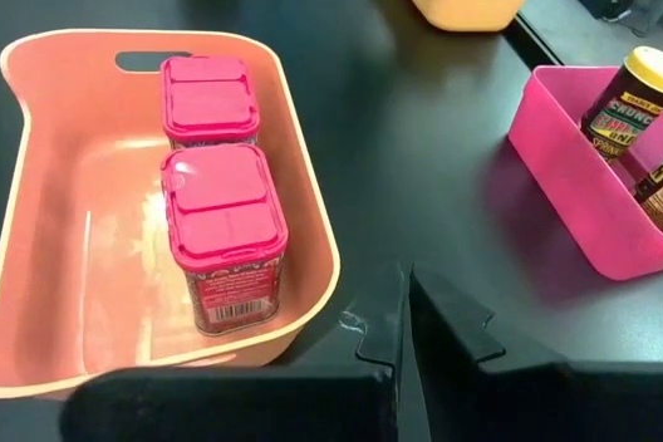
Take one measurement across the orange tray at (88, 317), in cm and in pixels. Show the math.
True size ≈ 14.9 cm
Opposite edges: (6, 213), (325, 213)
Size in the image = 325 - 6 = 319 px
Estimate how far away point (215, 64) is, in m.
0.233
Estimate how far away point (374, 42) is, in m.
0.443
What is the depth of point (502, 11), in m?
0.477
